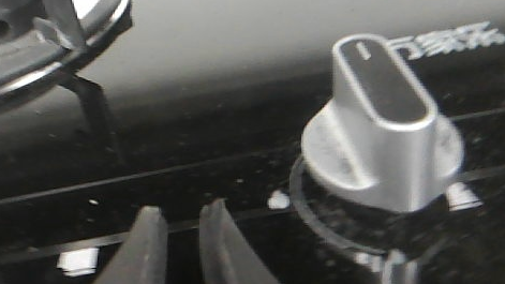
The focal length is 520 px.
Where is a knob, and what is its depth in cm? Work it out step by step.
Pixel: (381, 148)
Endpoints: (362, 204), (410, 68)
Size in the image = √((410 - 362)² + (204 - 68)²) = 144 px
Physical size ≈ 3.8 cm
Depth = focal length · physical size / size in the image = 520 · 3.8 / 144 = 13.7 cm
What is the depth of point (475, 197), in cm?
15.1
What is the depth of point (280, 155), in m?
0.180
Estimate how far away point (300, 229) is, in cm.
15.2
